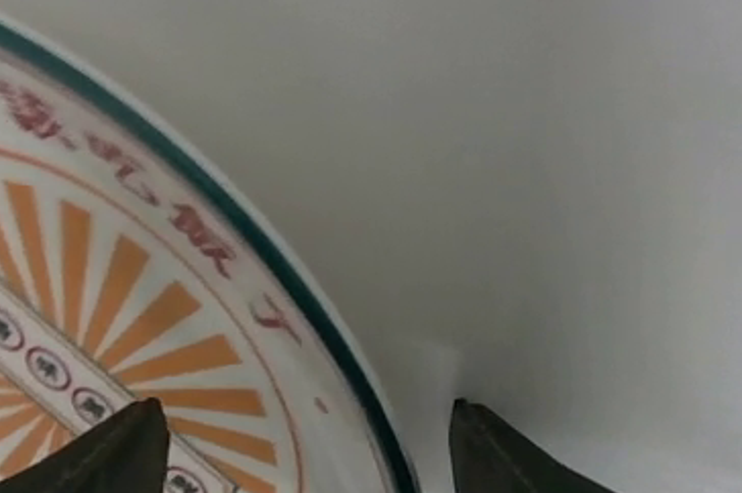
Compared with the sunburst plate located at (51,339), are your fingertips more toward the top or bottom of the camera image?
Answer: Bottom
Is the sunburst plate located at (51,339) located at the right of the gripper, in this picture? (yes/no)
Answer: No
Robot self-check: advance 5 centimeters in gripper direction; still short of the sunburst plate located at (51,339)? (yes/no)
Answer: No
